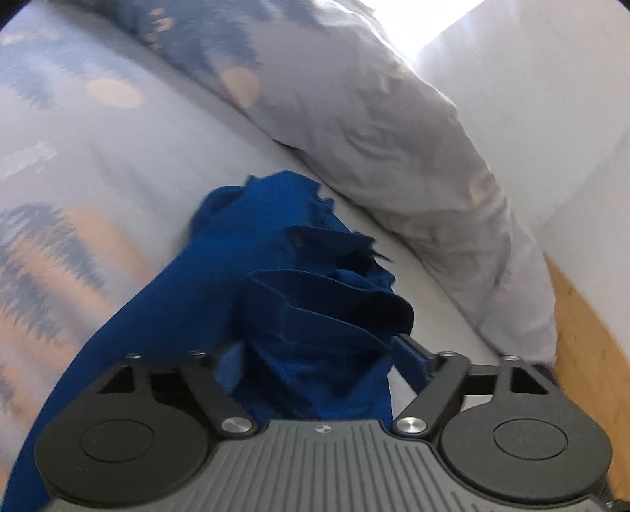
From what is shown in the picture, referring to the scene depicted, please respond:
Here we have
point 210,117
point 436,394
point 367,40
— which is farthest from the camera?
point 367,40

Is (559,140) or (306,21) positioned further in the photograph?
(559,140)

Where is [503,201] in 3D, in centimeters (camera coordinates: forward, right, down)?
(73.1, 51.9, -19.3)

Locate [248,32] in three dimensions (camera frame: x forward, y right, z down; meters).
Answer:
(0.377, -0.135, -0.409)

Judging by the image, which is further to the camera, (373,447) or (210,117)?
(210,117)

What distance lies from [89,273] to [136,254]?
1.39 inches

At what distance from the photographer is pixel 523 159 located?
3.585 feet

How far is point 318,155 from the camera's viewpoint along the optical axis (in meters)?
0.496

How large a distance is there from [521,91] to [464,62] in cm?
30.3

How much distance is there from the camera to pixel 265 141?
1.452 feet

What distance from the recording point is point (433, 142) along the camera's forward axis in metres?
0.558

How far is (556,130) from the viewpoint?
38.26 inches

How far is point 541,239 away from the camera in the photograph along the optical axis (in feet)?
3.990

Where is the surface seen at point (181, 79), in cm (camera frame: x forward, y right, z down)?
(36.6, -23.8, -30.7)

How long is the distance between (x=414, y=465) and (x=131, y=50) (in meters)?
0.584

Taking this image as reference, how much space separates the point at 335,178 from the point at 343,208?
6.3 centimetres

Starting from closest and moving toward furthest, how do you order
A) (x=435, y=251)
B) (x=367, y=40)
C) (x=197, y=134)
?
1. (x=197, y=134)
2. (x=367, y=40)
3. (x=435, y=251)

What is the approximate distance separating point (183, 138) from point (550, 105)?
151.8cm

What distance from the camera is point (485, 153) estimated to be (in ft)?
3.657

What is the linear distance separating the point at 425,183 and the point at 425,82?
0.231 m

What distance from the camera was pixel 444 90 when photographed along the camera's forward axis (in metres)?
1.001

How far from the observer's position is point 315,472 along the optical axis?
45 millimetres
